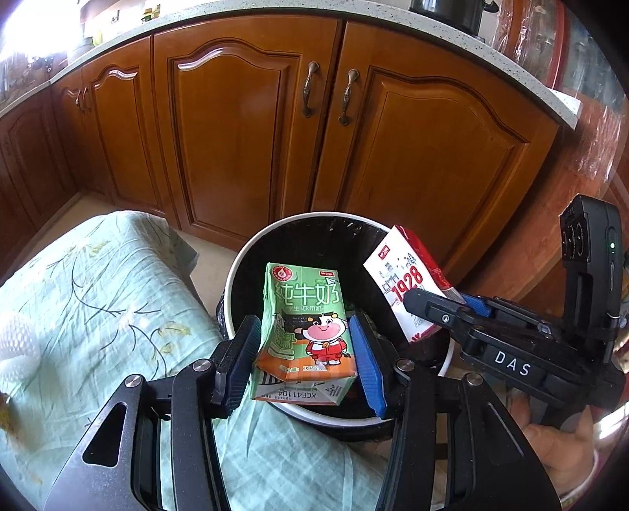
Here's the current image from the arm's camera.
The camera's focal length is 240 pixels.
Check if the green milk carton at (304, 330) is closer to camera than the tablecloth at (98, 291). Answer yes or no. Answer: yes
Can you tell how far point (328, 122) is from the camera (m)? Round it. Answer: 0.40 m or so.
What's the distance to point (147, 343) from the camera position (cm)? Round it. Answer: 16 cm from the camera.
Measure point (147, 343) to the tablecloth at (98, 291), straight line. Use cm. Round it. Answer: Around 9 cm, point to point.
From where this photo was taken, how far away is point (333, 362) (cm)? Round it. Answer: Roughly 10 cm.
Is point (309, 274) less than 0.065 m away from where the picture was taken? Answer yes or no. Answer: no
